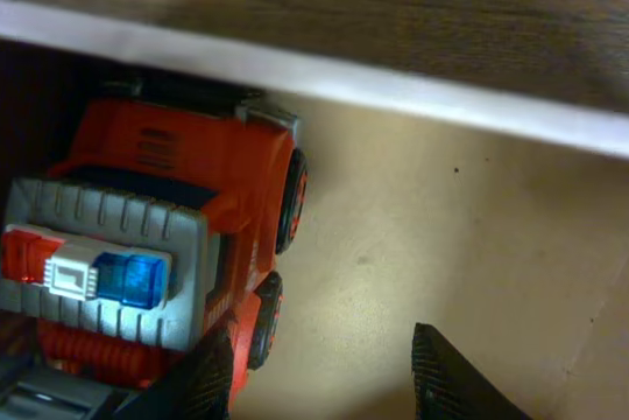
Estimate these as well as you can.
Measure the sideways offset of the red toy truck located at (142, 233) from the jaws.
From here, 3.6cm to the left.

